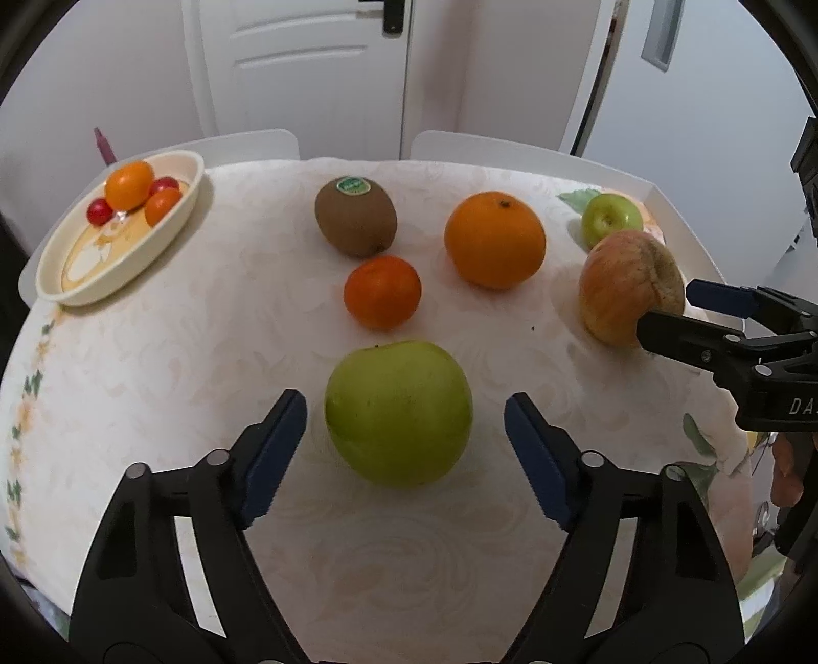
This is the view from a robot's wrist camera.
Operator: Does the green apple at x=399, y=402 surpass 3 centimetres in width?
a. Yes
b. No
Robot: a.
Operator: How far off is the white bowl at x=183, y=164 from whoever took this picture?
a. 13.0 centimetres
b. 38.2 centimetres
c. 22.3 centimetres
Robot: c.
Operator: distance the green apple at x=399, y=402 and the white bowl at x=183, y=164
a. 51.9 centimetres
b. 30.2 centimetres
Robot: b.
